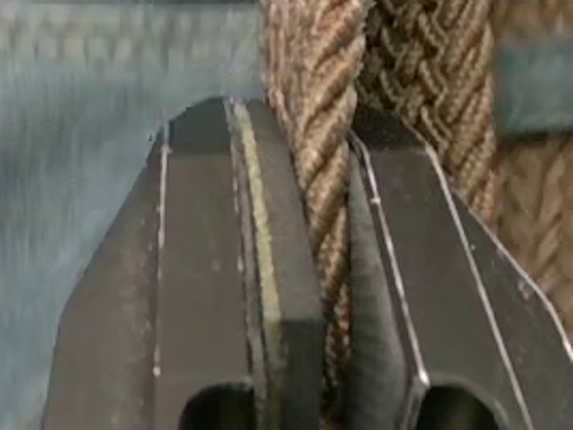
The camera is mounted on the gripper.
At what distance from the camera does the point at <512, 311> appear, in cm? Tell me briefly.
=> Maybe 6.6 cm.
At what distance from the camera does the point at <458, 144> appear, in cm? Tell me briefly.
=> Maybe 9.4 cm.
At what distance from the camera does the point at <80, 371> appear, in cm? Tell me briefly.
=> Maybe 6.0 cm.
